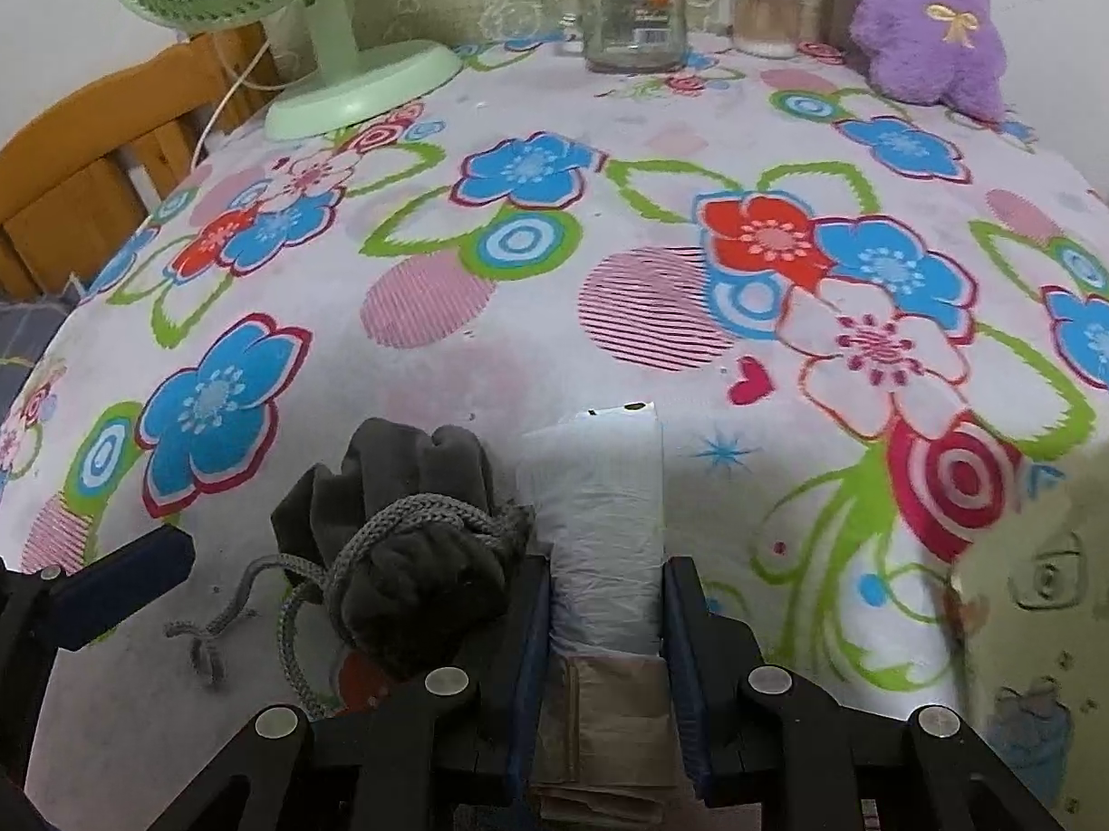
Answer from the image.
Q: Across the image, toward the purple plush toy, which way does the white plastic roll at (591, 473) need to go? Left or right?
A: right
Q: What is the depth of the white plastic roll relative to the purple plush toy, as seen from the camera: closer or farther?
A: closer
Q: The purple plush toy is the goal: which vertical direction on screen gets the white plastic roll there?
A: up
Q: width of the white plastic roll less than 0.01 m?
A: nope
